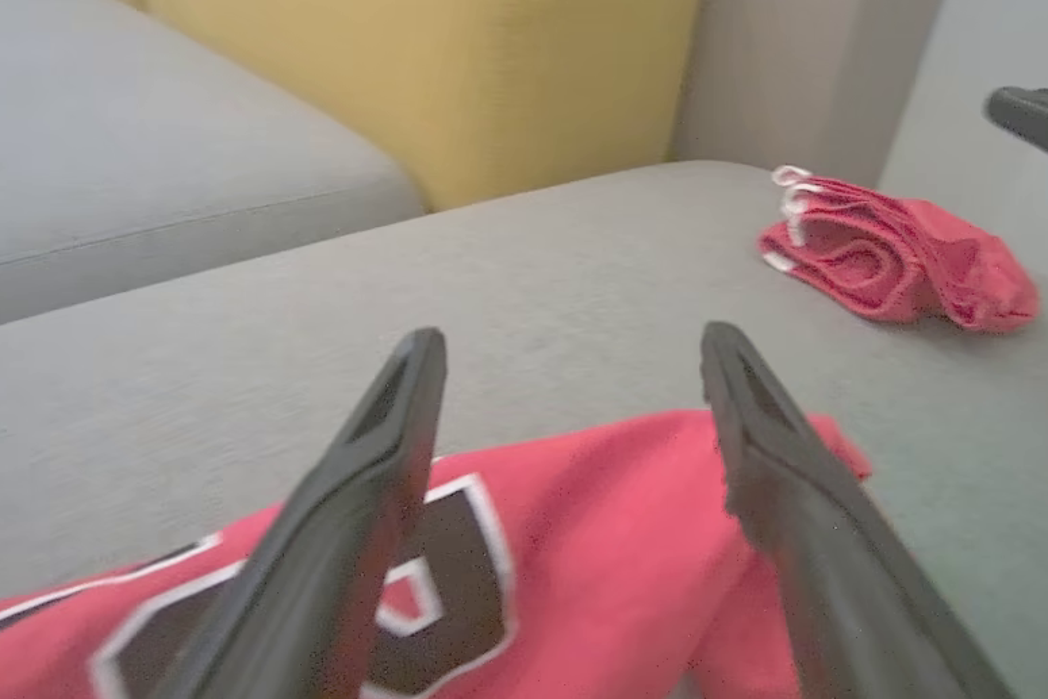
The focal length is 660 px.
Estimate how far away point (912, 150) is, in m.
0.906
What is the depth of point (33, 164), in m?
0.509
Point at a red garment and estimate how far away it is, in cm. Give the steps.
Position in the image: (885, 250)
Edge pixels: (769, 227), (1037, 295)
Apparent span = √((1037 − 769)² + (295 − 227)²) = 276 px
Actual span ≈ 17.4 cm
Depth = focal length × actual span ÷ apparent span = 660 × 17.4 ÷ 276 = 41.6 cm
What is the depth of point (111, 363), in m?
0.299
